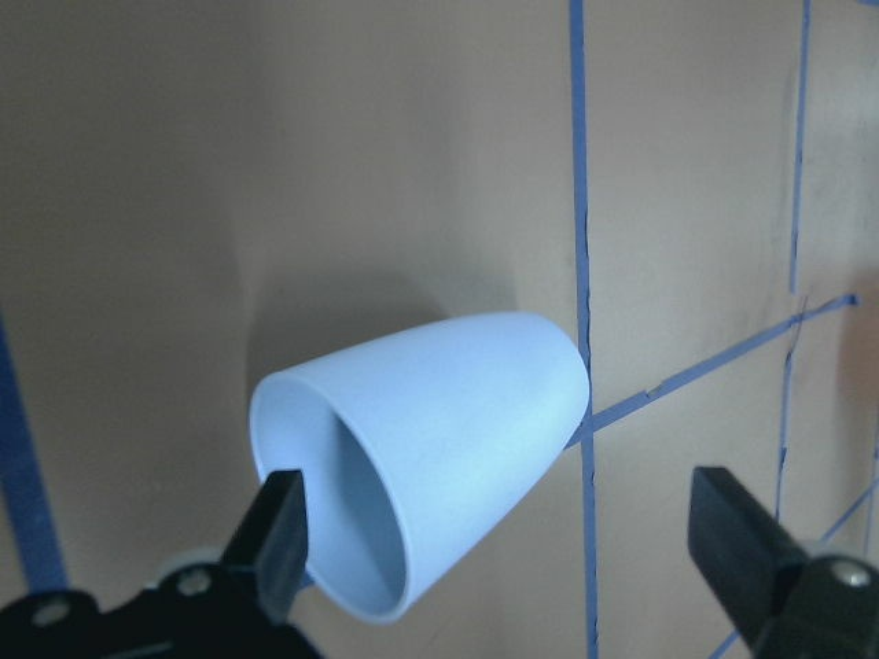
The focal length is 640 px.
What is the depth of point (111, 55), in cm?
18.2
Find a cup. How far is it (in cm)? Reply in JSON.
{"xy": [419, 431], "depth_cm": 18.2}
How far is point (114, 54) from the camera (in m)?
0.18
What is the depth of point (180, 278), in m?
0.20
